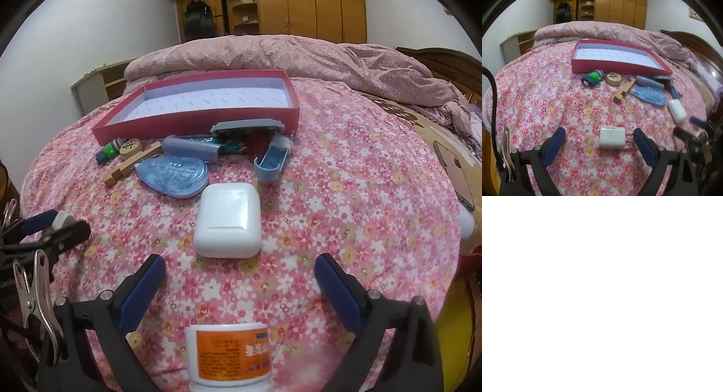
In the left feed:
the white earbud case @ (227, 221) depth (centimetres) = 11
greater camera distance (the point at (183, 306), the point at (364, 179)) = point at (364, 179)
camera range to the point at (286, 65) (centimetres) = 56
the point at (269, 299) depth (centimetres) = 10
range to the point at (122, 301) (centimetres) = 6
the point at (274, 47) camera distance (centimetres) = 58
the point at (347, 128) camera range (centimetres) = 19
